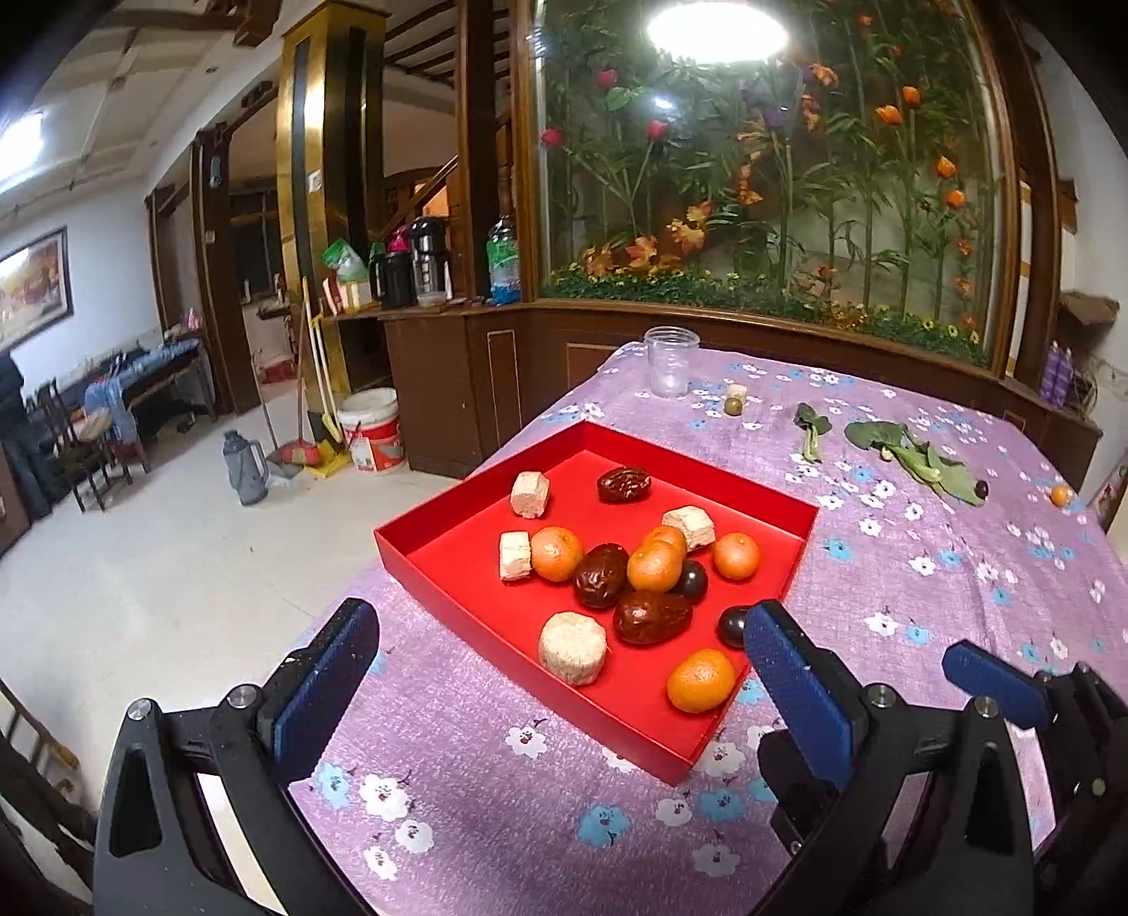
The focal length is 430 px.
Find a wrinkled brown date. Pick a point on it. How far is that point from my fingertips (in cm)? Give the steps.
Where the fingertips would meet: pixel (561, 587), depth ≈ 13.1 cm
Wrinkled brown date: pixel (601, 573), depth ≈ 25.4 cm
Ahead = object depth - fingertip depth = 25.4 - 13.1 = 12.3 cm
Right of the fingertips ≈ 2.3 cm
Down from the fingertips ≈ 2.5 cm
Total distance = √(ahead² + right² + down²) = √(12.3² + 2.3² + 2.5²) = 12.8 cm
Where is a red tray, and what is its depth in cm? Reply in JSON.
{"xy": [440, 548], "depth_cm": 30.5}
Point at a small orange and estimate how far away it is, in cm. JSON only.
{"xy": [703, 682], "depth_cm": 18.3}
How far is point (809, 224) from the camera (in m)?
1.09
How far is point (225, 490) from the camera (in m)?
1.84
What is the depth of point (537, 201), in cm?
135.1
